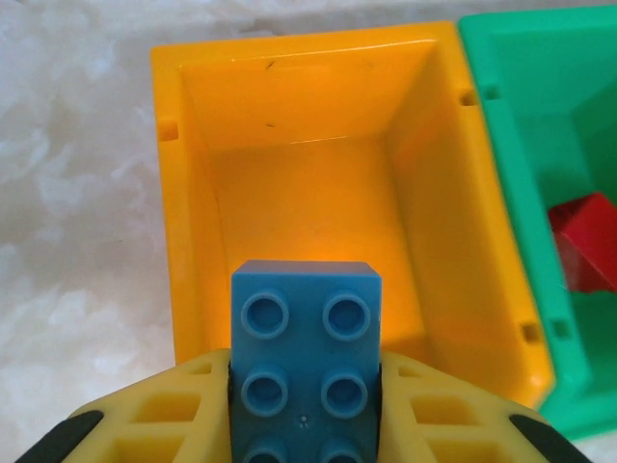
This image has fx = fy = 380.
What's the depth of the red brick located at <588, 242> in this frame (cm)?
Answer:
Its depth is about 18.1 cm.
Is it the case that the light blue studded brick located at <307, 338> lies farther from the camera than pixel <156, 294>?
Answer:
No
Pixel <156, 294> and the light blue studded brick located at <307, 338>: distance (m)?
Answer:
Best guess: 0.143 m.
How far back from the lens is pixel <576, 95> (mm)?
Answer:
Depth: 214 mm.
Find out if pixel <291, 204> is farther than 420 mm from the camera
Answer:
No
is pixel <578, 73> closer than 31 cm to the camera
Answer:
Yes
